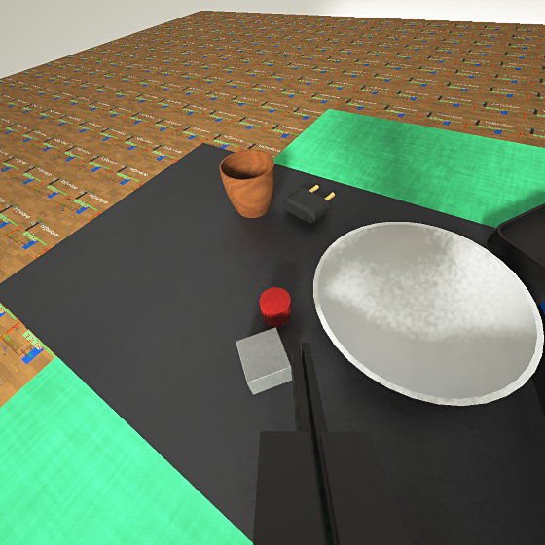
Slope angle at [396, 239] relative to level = 49°
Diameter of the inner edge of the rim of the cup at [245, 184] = 44 millimeters
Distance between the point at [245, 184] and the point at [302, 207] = 54 millimeters
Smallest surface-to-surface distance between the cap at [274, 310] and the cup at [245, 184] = 89 millimeters
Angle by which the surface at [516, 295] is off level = 61°
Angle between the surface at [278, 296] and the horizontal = 0°
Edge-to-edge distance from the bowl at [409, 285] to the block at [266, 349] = 25 millimeters
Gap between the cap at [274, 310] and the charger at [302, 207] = 83 millimeters
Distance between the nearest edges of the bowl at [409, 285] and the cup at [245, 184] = 78 millimeters
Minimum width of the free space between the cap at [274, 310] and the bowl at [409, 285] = 17 millimeters
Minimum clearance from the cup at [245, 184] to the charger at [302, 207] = 11 millimeters
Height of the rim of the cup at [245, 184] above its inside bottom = 44 millimeters
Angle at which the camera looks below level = 52°
